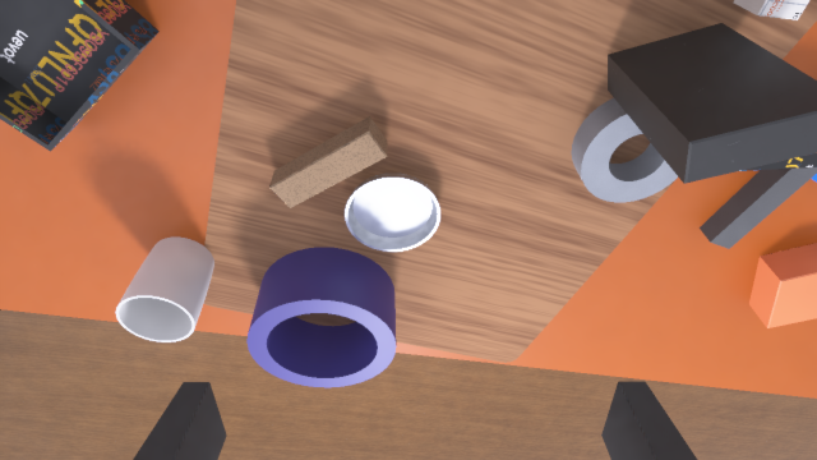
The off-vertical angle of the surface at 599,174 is 90 deg.
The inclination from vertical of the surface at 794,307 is 90 deg.
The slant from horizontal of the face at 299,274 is 90 deg.
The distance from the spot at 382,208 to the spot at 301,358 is 13.8 cm.
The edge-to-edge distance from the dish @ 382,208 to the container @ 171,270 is 10.2 cm.
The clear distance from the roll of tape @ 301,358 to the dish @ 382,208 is 1.9 cm.
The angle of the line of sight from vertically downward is 41 deg.
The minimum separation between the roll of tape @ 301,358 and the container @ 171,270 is 3.2 cm.
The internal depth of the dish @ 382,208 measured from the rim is 0.9 cm.
